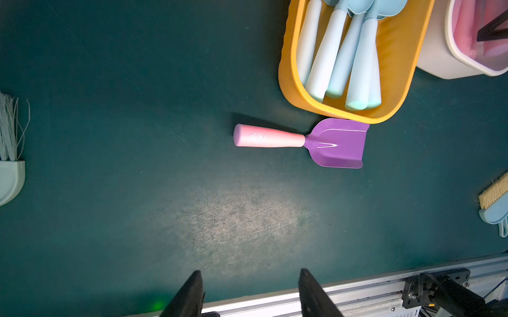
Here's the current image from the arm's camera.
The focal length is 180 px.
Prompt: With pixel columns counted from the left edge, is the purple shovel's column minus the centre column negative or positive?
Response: positive

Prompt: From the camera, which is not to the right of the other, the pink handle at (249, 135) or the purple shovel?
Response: the pink handle

